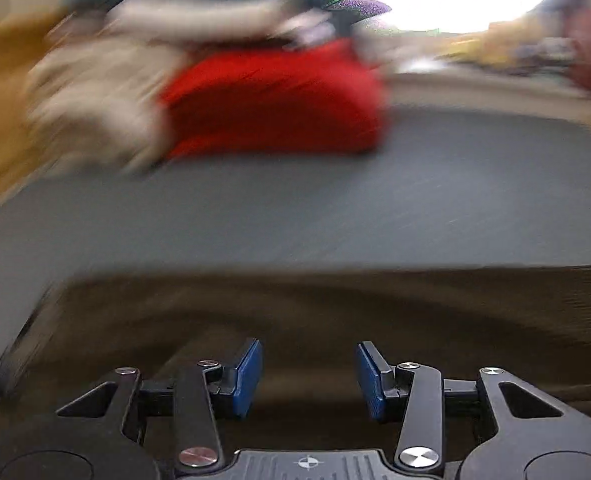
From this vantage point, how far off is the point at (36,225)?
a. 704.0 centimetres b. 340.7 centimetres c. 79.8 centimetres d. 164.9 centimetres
c

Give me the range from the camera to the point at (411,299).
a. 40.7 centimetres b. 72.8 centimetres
a

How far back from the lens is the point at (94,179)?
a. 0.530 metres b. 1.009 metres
b

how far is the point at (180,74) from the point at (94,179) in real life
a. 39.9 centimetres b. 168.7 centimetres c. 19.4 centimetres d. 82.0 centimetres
a

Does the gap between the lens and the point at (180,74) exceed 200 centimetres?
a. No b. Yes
a

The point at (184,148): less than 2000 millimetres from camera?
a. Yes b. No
a

